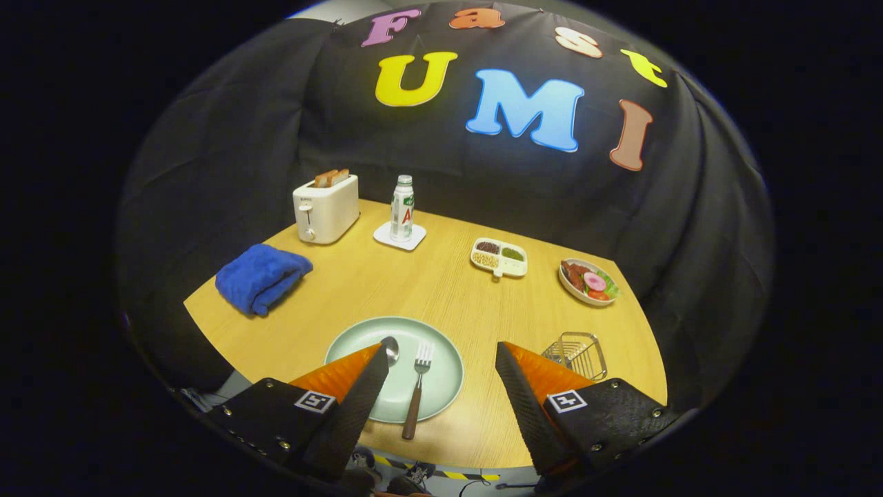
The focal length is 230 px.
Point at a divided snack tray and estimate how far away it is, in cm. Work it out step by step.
Position in the image: (488, 257)
Opposite edges: (470, 250), (527, 267)
Size in the image = √((527 - 470)² + (267 - 250)²) = 59 px
Physical size ≈ 13.5 cm
Depth = focal length · physical size / size in the image = 230 · 13.5 / 59 = 52.6 cm
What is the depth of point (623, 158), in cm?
43.2
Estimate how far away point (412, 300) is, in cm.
36.8
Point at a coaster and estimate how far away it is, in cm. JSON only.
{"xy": [418, 232], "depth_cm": 54.9}
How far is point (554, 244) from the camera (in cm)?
63.9
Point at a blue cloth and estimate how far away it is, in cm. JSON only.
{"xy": [271, 270], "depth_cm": 25.4}
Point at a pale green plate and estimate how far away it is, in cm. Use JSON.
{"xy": [443, 380], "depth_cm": 23.8}
